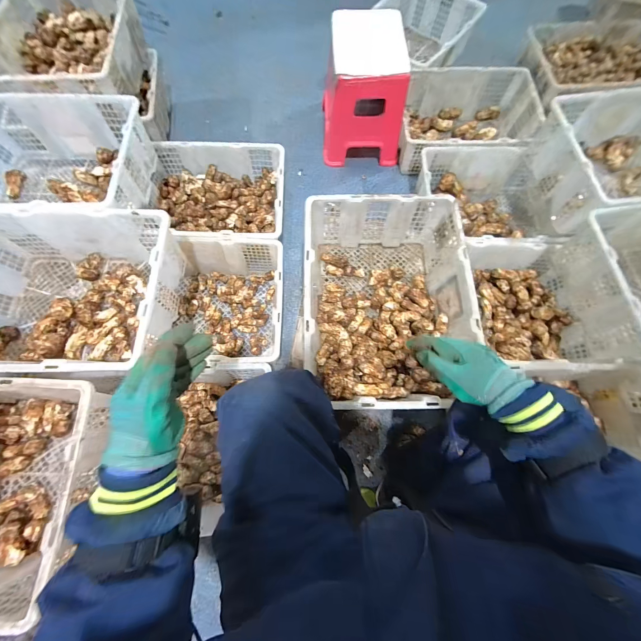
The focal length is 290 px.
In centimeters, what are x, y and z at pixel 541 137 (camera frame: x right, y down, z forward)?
(68.6, -56.8, 88.8)

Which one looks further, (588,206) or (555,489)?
(588,206)

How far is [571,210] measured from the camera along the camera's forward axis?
771mm

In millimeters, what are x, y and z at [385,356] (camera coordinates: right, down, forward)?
(141, 78, 620)

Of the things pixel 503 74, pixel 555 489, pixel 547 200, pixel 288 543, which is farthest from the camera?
pixel 503 74

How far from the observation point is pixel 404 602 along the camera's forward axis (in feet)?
0.573

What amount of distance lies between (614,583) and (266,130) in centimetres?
136.4

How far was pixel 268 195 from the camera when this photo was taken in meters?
0.922

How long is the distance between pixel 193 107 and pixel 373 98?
0.742 metres

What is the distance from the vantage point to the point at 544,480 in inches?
11.82

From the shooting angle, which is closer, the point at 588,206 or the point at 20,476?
the point at 20,476

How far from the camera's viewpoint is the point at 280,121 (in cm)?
114.9

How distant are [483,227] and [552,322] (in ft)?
1.225

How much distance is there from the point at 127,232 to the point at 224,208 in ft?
1.074

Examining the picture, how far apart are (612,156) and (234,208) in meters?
1.162

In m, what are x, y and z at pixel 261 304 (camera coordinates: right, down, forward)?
(-0.186, -0.051, 0.897)

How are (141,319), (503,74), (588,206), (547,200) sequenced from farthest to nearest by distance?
1. (503,74)
2. (547,200)
3. (588,206)
4. (141,319)

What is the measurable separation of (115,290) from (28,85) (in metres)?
0.597

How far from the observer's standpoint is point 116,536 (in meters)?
0.251

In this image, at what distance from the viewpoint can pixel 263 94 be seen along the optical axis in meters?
1.169

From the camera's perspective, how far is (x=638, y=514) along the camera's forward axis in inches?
9.94

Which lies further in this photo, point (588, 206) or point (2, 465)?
point (588, 206)

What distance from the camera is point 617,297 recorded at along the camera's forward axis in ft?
2.051
